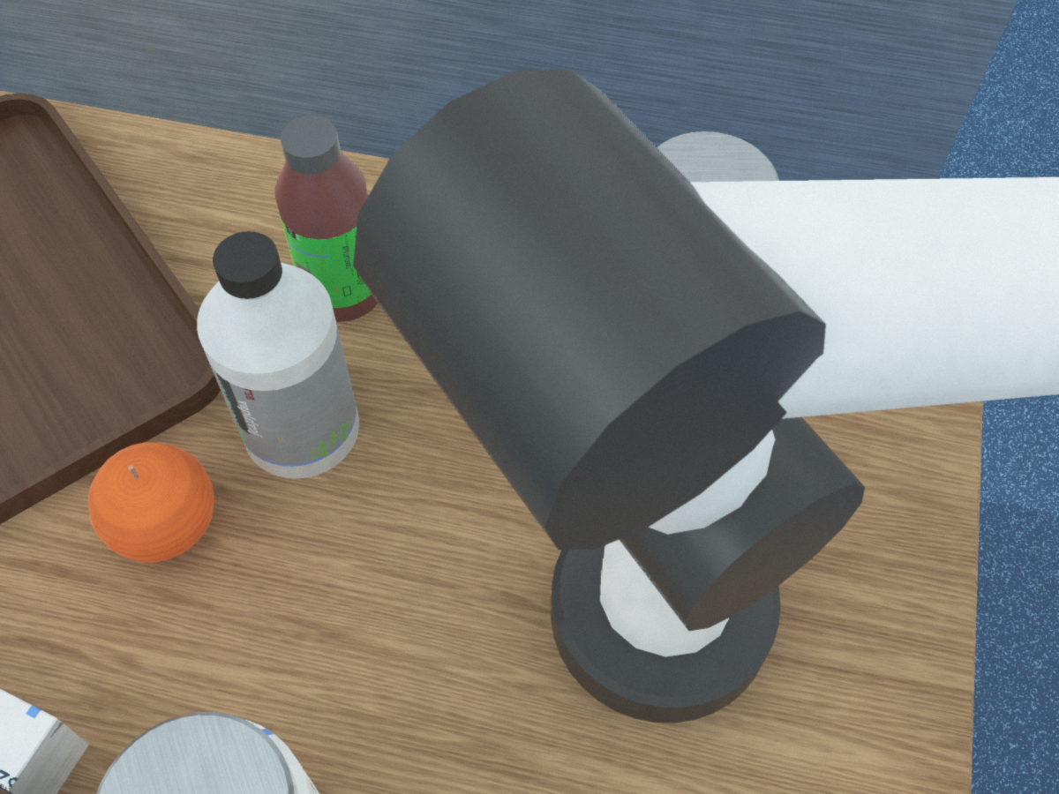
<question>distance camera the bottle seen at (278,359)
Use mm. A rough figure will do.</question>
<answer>Approx. 570 mm.</answer>
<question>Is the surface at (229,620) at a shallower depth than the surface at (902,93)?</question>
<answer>Yes.</answer>
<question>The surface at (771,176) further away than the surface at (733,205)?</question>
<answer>Yes.</answer>
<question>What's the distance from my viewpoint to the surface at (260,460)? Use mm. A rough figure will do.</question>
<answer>Approx. 659 mm.</answer>
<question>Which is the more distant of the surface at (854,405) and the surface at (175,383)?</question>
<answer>The surface at (175,383).</answer>
